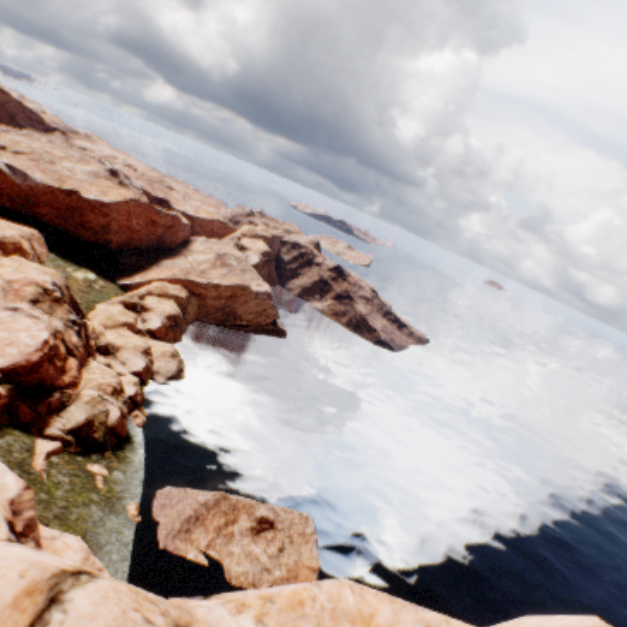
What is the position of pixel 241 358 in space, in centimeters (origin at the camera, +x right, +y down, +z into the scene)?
(-1011, 663, 7499)

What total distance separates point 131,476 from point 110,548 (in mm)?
8245

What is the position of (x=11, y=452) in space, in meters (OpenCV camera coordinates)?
(-20.40, 9.53, 35.20)

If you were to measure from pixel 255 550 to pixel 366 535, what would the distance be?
13.1 metres

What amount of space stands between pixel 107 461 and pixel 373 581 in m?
23.5

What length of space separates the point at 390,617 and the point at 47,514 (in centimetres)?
2850

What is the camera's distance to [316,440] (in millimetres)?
61622

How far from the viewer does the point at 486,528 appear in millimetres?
59106

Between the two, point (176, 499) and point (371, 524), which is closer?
point (176, 499)

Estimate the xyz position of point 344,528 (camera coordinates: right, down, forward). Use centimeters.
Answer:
(271, 1965, 4806)

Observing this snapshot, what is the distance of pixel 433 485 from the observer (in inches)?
2495

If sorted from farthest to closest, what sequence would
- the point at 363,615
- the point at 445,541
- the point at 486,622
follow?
the point at 445,541, the point at 486,622, the point at 363,615

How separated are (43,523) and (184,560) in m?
9.90

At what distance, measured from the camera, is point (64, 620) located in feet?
25.0

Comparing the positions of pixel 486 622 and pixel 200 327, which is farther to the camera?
pixel 200 327

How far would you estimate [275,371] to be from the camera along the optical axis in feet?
248

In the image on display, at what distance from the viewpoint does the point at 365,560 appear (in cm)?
4495

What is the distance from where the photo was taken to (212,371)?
6701 centimetres

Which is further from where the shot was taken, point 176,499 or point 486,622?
point 486,622

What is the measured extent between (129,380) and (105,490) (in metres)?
15.4

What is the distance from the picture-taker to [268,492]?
48.4 meters

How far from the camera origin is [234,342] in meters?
79.2

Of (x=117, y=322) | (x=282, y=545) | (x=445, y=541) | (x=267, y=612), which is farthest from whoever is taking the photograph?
(x=117, y=322)
